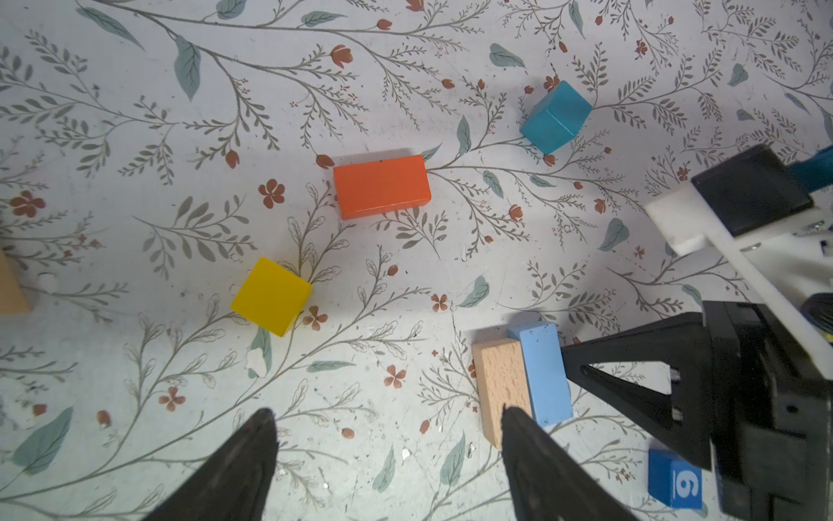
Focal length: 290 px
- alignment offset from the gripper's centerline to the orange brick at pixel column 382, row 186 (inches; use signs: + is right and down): [-0.2, -1.6]
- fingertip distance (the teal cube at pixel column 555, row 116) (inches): 8.4
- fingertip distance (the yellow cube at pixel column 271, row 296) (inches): 3.6
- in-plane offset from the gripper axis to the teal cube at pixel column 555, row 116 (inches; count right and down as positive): [4.6, -3.1]
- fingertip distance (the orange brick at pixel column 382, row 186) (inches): 5.2
